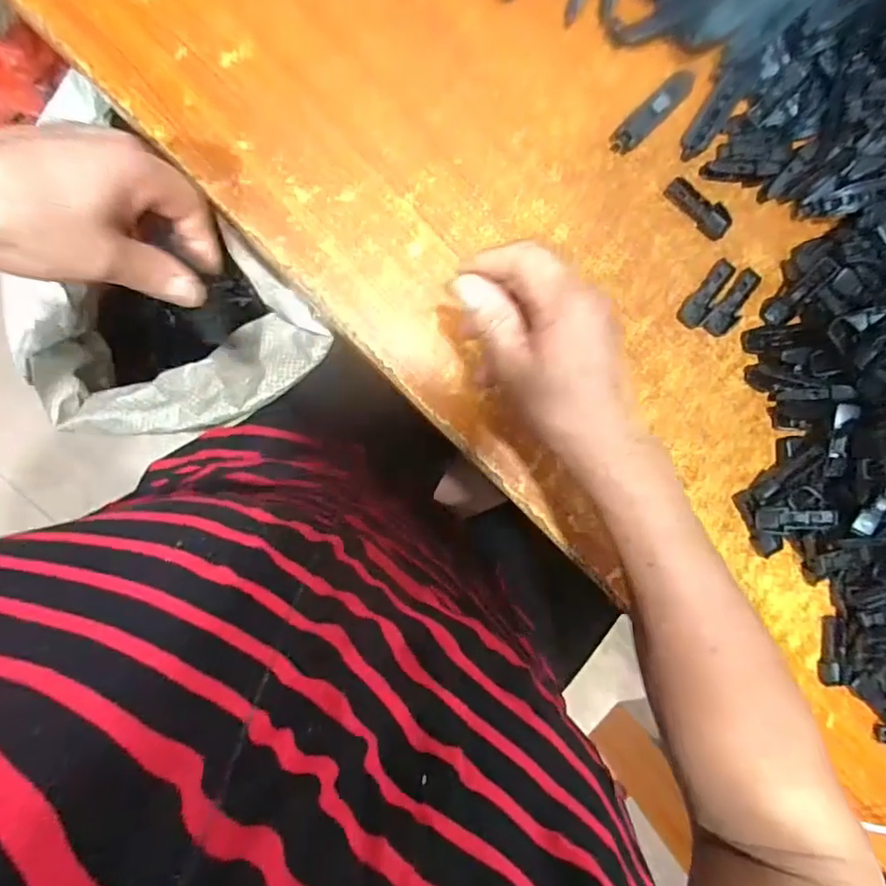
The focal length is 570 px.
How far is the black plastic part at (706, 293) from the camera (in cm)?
39.4
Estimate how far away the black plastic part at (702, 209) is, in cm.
39.0
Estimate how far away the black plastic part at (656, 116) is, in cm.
38.1
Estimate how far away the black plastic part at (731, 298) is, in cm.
39.6
